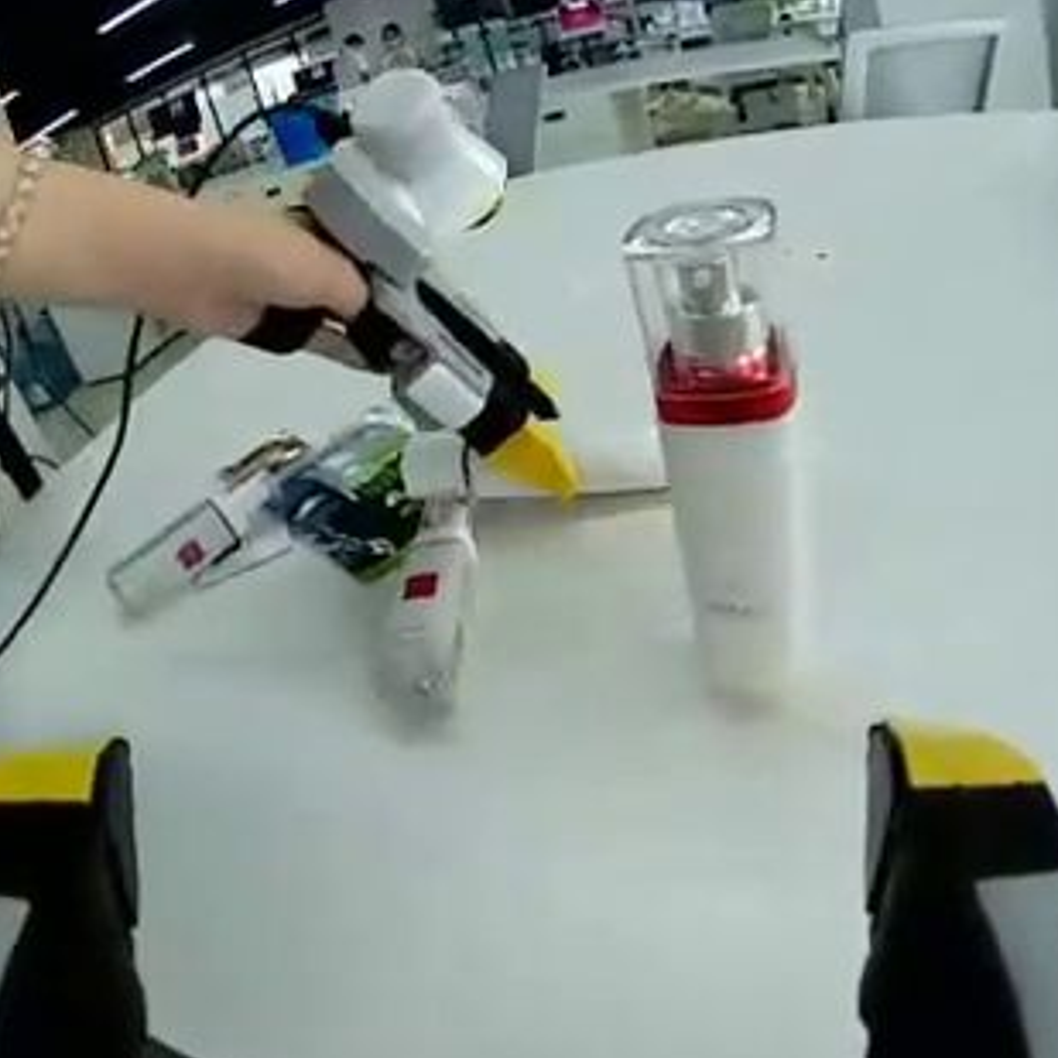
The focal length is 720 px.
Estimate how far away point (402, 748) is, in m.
0.258
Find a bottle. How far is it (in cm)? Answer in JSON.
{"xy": [700, 255], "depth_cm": 16.4}
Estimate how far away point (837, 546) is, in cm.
27.9
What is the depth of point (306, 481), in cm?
45.9
